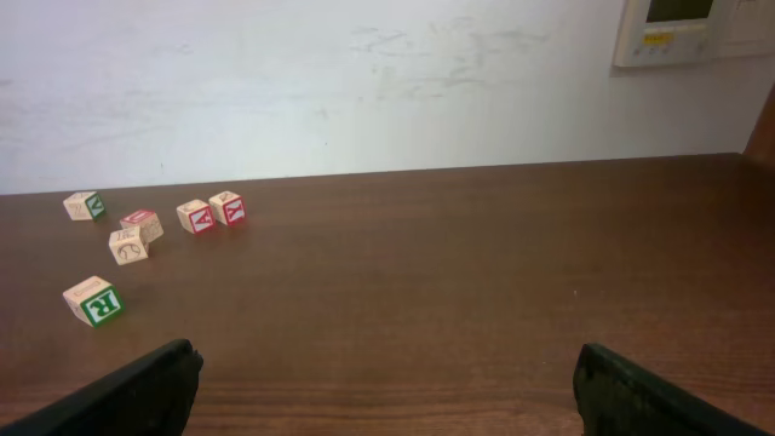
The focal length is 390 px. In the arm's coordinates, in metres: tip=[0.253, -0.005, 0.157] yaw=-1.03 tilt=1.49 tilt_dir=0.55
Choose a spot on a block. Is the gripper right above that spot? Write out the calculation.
Block: pixel (92, 298)
Where the gripper would land: below the picture
Gap right in the picture ≈ -0.273 m
Gap up in the picture ≈ 0.198 m
Picture right, in the arm's axes = (cos(yaw), sin(yaw)) = (cos(-1.03), sin(-1.03)) = (0.515, -0.857)
Picture up, in the arm's axes = (-sin(yaw), cos(yaw)) = (0.857, 0.515)
Move = gap right * picture right + gap up * picture up = -0.273 * (0.515, -0.857) + 0.198 * (0.857, 0.515) = (0.029, 0.336) m
Goal = tip + move = (0.253, -0.005) + (0.029, 0.336) = (0.282, 0.331) m
Length of the move = sqrt(0.029^2 + 0.336^2) = 0.337 m
Lined up (within 0.02 m)? 0.337 >= 0.02, so no
